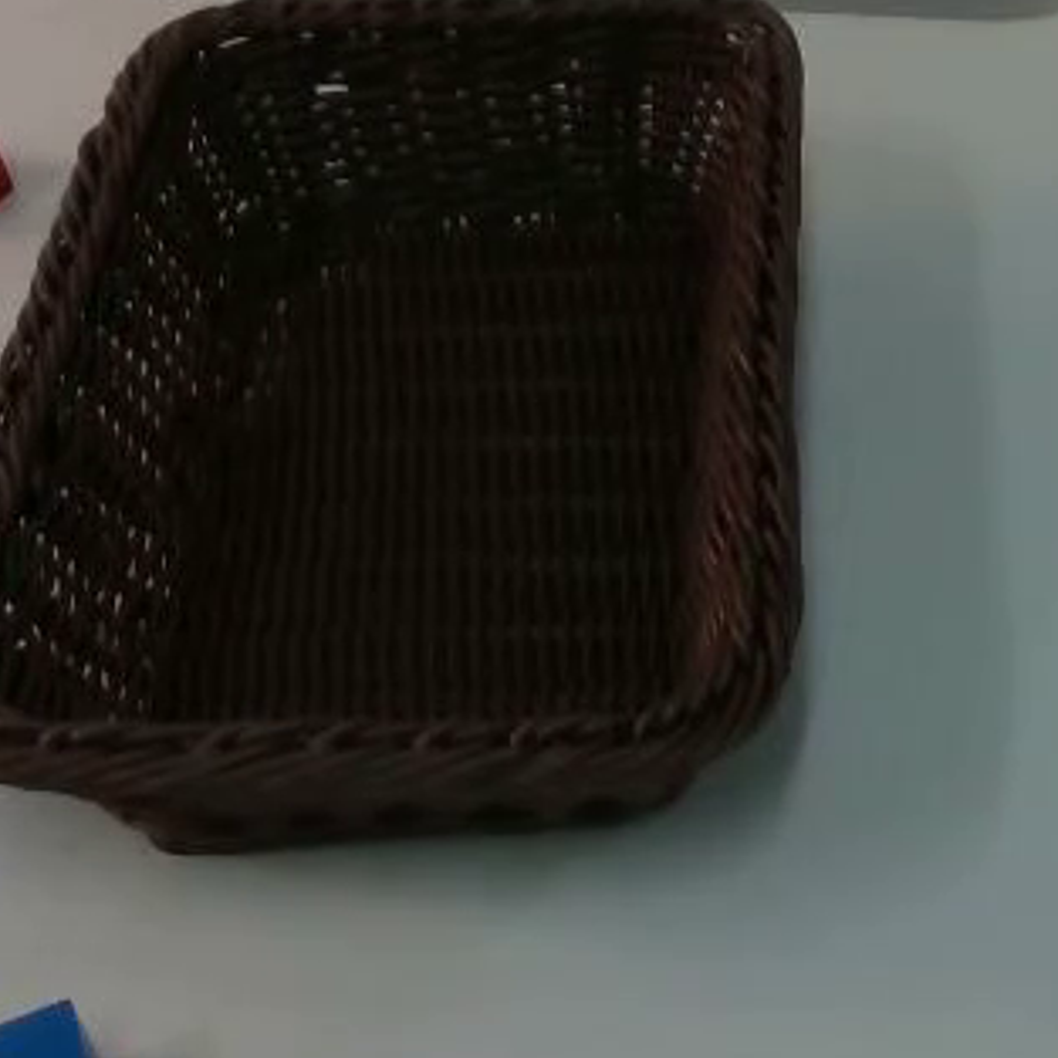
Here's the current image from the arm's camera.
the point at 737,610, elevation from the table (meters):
0.063
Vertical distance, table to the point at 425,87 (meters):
0.052
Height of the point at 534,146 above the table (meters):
0.033
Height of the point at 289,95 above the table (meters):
0.053
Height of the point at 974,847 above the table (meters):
0.000
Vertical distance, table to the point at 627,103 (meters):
0.045
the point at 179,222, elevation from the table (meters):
0.046
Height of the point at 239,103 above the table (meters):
0.055
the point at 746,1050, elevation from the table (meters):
0.000
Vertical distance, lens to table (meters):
0.383
